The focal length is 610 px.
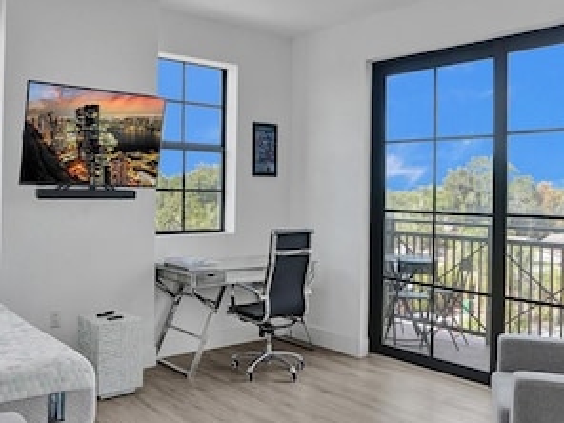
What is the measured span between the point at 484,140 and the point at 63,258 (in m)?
3.07

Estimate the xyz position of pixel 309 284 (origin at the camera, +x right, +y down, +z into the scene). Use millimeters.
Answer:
(211, 612, 5222)

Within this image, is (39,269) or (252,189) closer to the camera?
(39,269)

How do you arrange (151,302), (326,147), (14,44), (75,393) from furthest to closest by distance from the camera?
(326,147), (151,302), (14,44), (75,393)

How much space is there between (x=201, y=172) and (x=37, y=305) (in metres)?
1.82

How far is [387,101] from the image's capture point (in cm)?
509

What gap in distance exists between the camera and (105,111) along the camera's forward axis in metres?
4.07

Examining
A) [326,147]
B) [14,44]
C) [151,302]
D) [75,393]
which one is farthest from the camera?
[326,147]

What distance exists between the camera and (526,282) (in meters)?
4.27

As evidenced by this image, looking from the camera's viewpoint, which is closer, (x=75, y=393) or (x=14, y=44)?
(x=75, y=393)

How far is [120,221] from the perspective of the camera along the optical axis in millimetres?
4347

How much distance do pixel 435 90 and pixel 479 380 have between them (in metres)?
2.12

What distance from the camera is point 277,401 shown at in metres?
3.93

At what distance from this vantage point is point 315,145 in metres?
5.45

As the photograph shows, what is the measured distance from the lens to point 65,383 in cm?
249

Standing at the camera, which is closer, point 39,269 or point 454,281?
point 39,269

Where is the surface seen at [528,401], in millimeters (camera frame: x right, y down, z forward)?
(953, 740, 2548)

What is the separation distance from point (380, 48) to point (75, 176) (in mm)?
2583

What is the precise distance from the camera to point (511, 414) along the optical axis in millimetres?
2613

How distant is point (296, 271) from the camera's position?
179 inches

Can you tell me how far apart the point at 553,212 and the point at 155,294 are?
2.84 meters

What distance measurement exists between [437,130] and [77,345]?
121 inches

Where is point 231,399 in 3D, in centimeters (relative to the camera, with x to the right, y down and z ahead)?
(-33, 119, 390)
